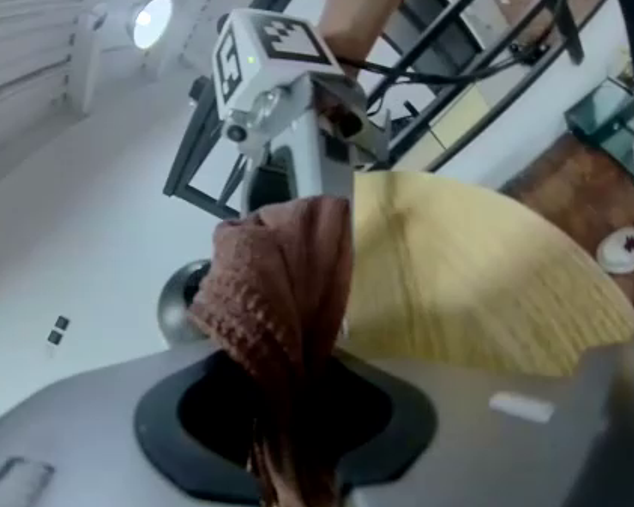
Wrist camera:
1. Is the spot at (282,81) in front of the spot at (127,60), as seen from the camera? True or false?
true
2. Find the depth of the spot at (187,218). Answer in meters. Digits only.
1.869
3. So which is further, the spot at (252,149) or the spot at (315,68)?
spot at (252,149)
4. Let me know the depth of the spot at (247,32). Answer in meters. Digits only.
0.088
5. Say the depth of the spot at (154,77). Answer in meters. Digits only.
2.202
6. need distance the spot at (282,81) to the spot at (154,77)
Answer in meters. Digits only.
3.974
